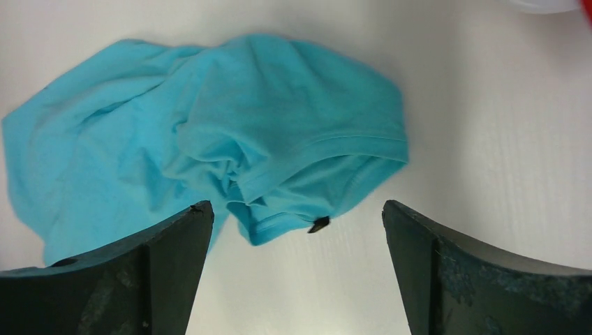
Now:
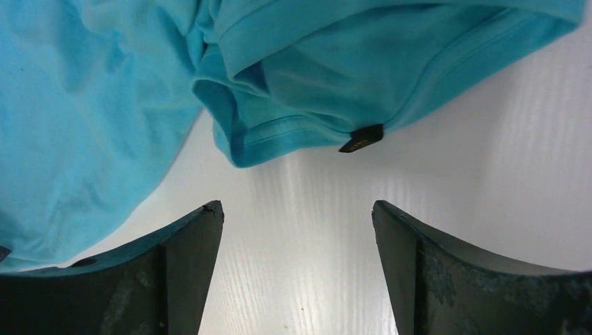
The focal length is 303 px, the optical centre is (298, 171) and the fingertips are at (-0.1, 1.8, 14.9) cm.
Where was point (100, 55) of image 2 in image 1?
[169, 188]
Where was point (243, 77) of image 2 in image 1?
[253, 202]
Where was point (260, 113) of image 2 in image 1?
[264, 214]
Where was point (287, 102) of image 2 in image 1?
[277, 208]
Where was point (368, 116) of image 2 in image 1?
[319, 213]
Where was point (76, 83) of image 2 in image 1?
[156, 205]
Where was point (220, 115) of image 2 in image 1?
[241, 216]
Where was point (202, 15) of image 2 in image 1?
[229, 170]
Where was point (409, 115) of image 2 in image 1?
[342, 209]
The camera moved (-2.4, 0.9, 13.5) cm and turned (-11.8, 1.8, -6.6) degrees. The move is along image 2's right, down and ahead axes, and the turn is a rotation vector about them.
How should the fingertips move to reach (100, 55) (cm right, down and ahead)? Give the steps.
In image 1: (169, 188)
Lens distortion: small
Without the rotation = (169, 188) rotated by (11.8, -1.8, 6.6) degrees = (158, 109)
Parallax in x = 158 - 100 = 58 px
Pixels from centre = 158 - 298 = -140 px
Depth = (focal length * move right - pixels from centre * move ahead) / parallax = (303 * (-2.4) - (-140) * 13.5) / 58 = (-727.2 - (-1890)) / 58 = 1162.8 / 58 = 20.0 cm
Right of the camera ~ -13.3 cm
Down from the camera ~ -7.7 cm
From the fingertips = (right, down, depth) - fingertips = (-13.3, -7.7, 20.0) - (-0.1, 1.8, 14.9) = (-13.2, -9.5, 5.1) cm
If I closed now, would that point be between the fingertips? no
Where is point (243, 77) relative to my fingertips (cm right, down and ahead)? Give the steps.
In image 1: (253, 202)
Lens distortion: small
Without the rotation = (253, 202) rotated by (11.8, -1.8, 6.6) degrees = (243, 134)
Parallax in y = 134 - 77 = 57 px
Pixels from centre = 134 - 171 = -37 px
Depth = (focal length * move down - pixels from centre * move ahead) / parallax = (303 * 0.9 - (-37) * 13.5) / 57 = (272.7 - (-499.5)) / 57 = 772.2 / 57 = 13.5 cm
Right of the camera = (x - centre x) * depth / focal length = (243 - 298) * 13.5 / 303 = -2.5 cm
Down from the camera = (y - centre y) * depth / focal length = (77 - 171) * 13.5 / 303 = -4.2 cm
From the fingertips = (right, down, depth) - fingertips = (-2.5, -4.2, 13.5) - (-0.1, 1.8, 14.9) = (-2.4, -6.0, -1.4) cm
If I closed now, would that point be between the fingertips? no
